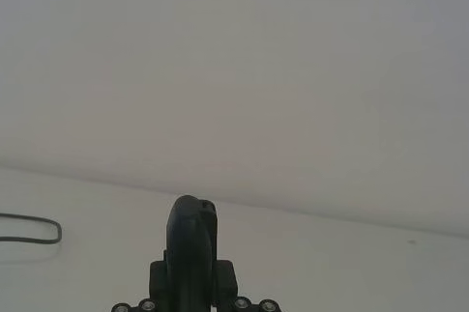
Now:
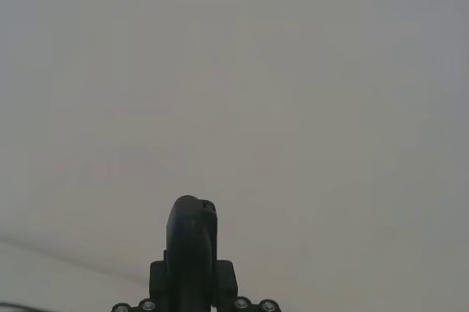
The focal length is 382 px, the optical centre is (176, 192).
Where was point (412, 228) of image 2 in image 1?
[402, 105]
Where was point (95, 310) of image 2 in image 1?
[82, 224]
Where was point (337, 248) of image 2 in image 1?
[326, 137]
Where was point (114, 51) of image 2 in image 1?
out of view
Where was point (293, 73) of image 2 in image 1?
out of view
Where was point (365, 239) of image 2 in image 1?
[353, 123]
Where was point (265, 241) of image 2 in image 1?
[251, 139]
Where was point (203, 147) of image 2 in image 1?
[177, 43]
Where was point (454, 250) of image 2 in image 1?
[444, 123]
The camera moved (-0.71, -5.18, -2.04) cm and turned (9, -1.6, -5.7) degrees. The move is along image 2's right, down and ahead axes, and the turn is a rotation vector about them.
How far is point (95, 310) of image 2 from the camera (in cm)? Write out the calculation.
Same point in image 1: (82, 224)
Lens distortion: small
Corrected for the turn = (82, 224) rotated by (-9, 1.6, 5.7) degrees = (85, 276)
Shift in y = 276 - 310 = -34 px
Pixels from centre = 276 - 192 = 84 px
Depth = (focal length * move down - pixels from centre * move ahead) / shift = (382 * (-5.18) - 84 * (-2.04)) / (-34) = (-1978.76 - (-171.36)) / (-34) = -1807.4 / (-34) = 53.2 cm
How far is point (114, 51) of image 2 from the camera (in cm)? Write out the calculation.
Same point in image 1: out of view, so can't triangulate
Depth by eye: about 57.1 cm
